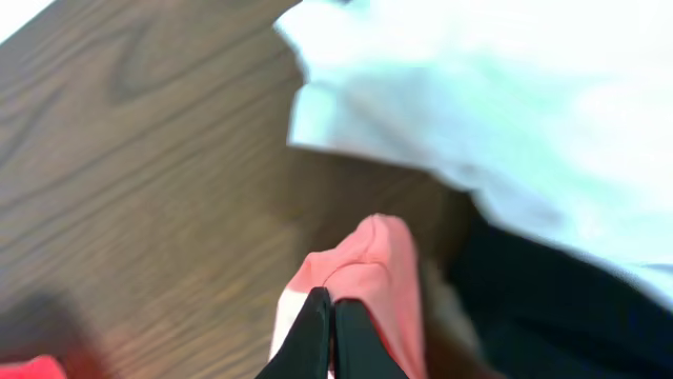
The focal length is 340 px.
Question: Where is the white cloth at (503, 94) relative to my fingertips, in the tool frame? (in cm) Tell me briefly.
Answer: Go 6.1 cm right, 5.1 cm up and 5.3 cm forward.

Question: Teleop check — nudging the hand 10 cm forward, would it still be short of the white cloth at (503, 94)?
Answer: no

